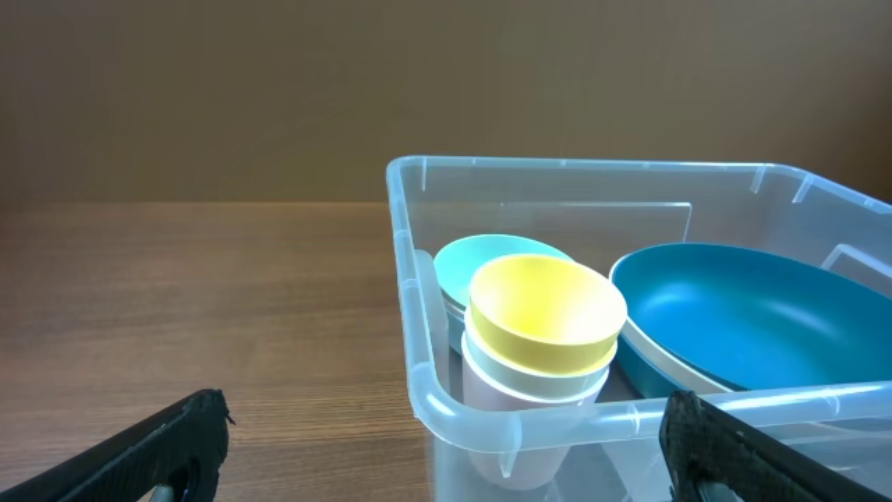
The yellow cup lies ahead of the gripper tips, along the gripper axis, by 12.8 centimeters.
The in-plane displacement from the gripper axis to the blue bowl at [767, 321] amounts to 26.0 centimeters to the right and 13.8 centimeters down.
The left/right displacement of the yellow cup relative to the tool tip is 5.2 centimeters to the right.
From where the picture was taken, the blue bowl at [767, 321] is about 36.4 centimeters away.
